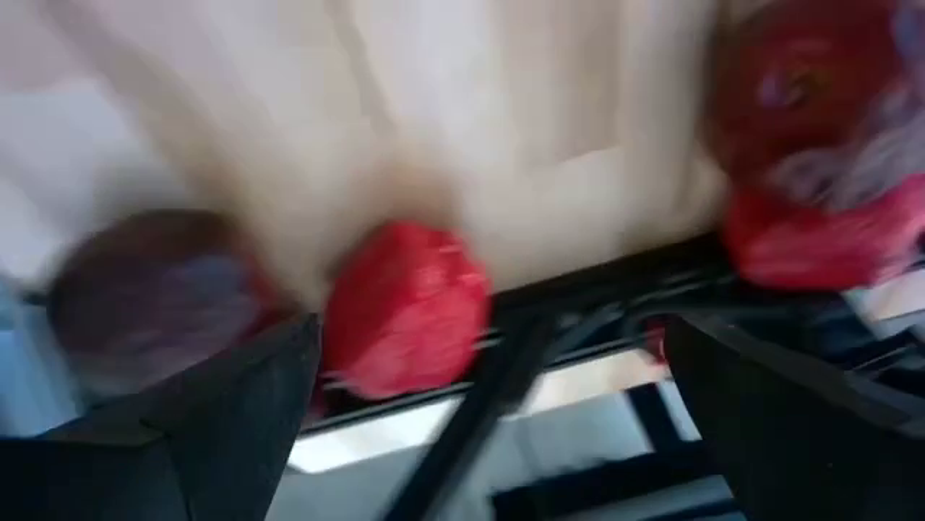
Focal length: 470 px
to line up with the dark apple at [152, 295], should the gripper go left or right?
left
In what sideways direction, relative to this photo, does the red pepper at [406, 307] have to be moved to line up with the gripper?
right
